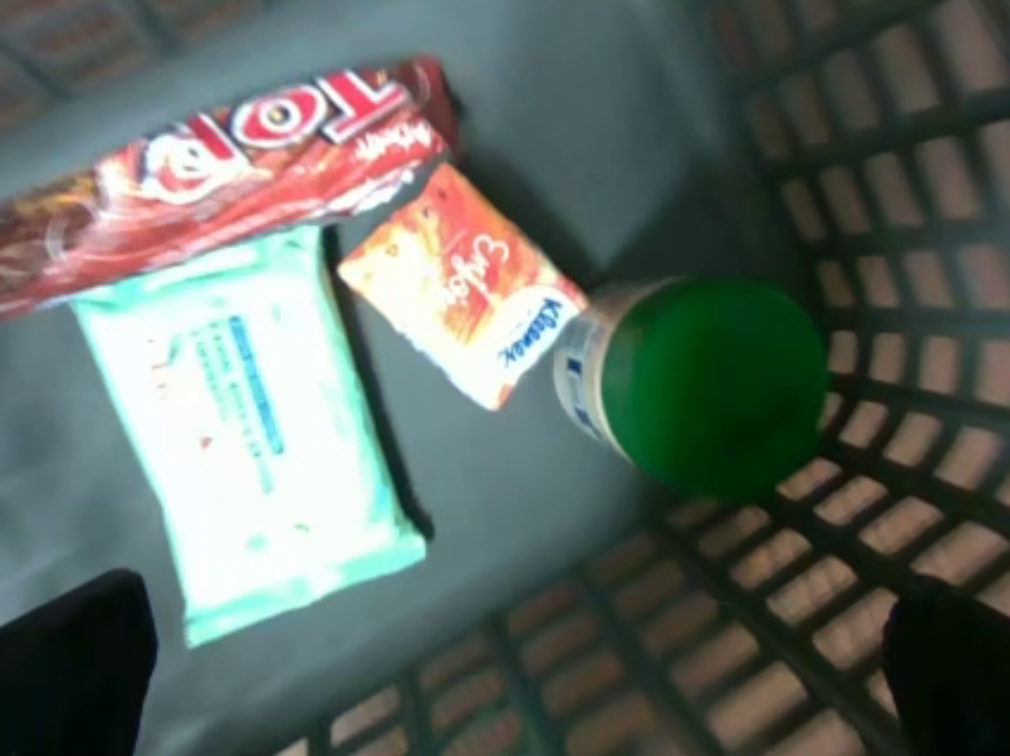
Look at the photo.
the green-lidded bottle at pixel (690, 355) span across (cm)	6.3
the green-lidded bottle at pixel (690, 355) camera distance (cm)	22.5
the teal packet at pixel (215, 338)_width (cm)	7.6
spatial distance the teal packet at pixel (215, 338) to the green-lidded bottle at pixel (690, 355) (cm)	15.4
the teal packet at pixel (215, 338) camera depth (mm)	257
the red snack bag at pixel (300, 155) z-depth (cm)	25.1
